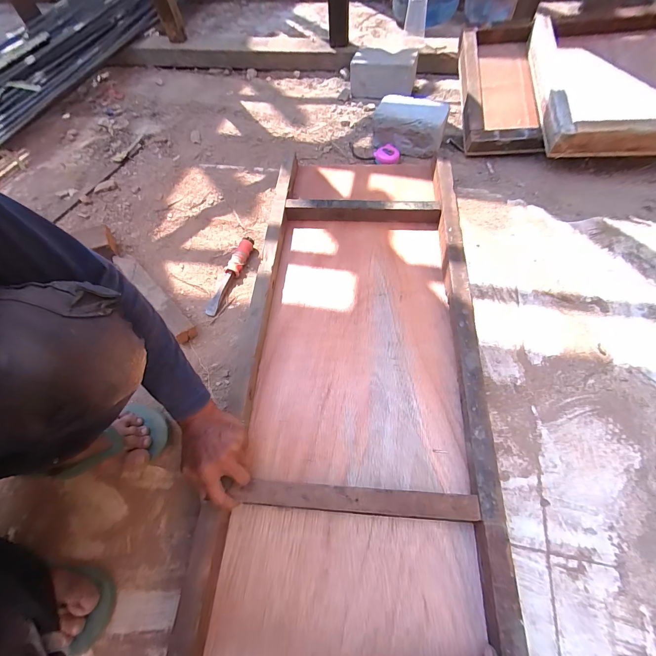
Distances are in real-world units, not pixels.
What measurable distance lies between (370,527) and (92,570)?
39.9 centimetres

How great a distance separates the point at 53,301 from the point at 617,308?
863mm

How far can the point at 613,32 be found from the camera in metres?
0.897

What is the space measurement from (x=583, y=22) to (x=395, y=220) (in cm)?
81.1

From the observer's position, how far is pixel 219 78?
126.2cm

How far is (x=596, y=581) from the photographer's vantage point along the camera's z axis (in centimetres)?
42.7

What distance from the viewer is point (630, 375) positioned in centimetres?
56.0

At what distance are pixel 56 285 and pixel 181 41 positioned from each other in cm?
162.1

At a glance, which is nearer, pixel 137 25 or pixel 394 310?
pixel 394 310

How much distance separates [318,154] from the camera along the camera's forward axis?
3.139 feet

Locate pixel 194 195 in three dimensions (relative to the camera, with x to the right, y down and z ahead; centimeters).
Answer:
(-36.5, -36.2, 87.8)

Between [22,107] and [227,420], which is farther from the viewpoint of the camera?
[22,107]

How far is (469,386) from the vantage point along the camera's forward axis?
0.511 meters

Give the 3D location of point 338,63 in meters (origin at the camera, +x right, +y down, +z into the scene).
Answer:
(0.038, -0.954, 1.161)

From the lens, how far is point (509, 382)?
22.44 inches

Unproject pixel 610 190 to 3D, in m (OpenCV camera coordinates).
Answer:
(0.691, -0.336, 0.787)

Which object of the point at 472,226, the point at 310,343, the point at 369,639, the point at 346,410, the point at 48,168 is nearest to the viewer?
the point at 369,639

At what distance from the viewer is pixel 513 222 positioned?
0.758 metres

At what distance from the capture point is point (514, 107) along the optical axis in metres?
0.887

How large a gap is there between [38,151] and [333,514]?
1417mm

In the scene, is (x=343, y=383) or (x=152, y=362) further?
(x=343, y=383)

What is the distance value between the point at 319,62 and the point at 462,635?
61.86 inches

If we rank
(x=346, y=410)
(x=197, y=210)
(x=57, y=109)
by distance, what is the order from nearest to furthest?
(x=346, y=410)
(x=197, y=210)
(x=57, y=109)
